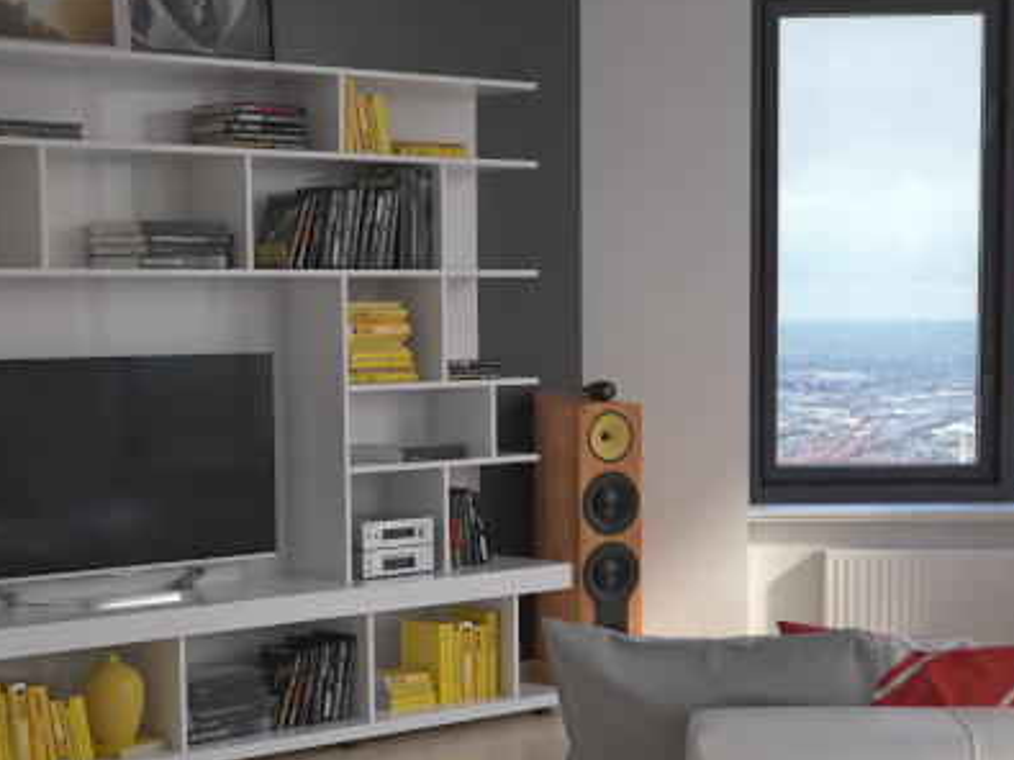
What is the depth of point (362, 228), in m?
7.007
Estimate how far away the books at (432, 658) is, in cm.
734.7
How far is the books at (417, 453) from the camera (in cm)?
733.3
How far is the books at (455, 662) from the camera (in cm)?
738.7
